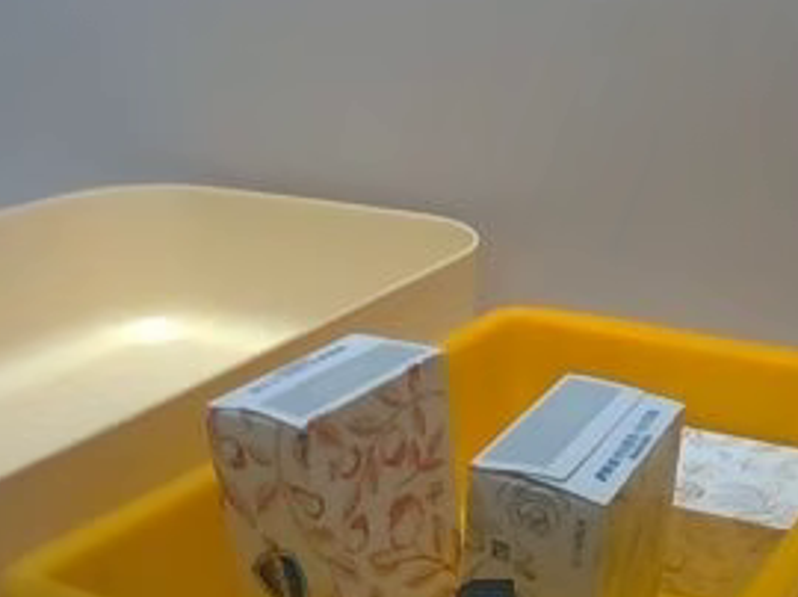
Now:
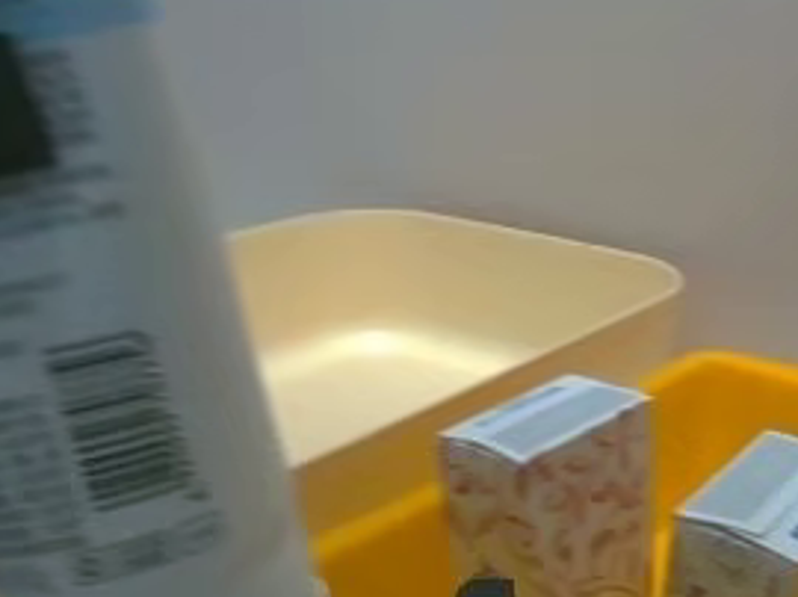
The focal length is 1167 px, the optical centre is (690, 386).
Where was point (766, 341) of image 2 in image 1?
[572, 295]
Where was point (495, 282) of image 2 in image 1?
[279, 253]
